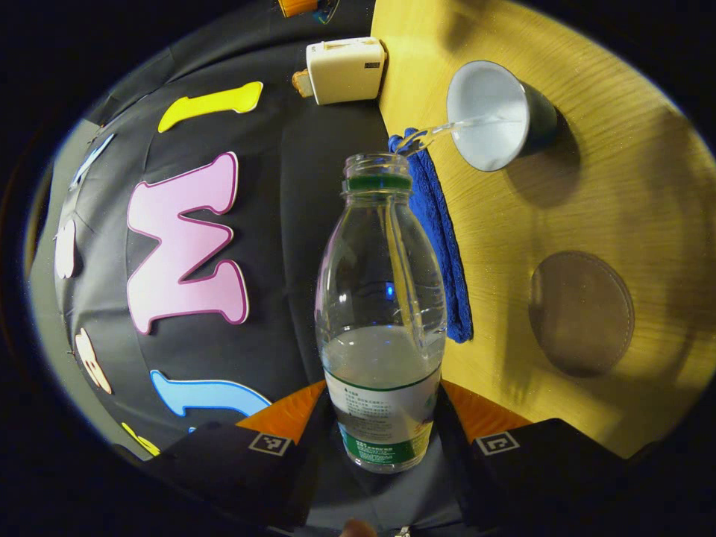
Along the viewing direction, how far away is point (507,192)?
Answer: 14.6 centimeters
Tell me how far into the scene point (526,216) sits, measured from the camera.
Answer: 13.2 centimeters
Could you tell me how far apart point (344,283) and point (401,253) really are?
Answer: 2.5 centimeters
Could you estimate how far point (479,318) is from the camera?
Answer: 23.0 centimeters
Identify whichever of point (401,253) and point (268,352) lies farther from the camera.
Answer: Point (268,352)
Please give distance of point (522,278) from point (526,216).
Answer: 5.4 centimeters
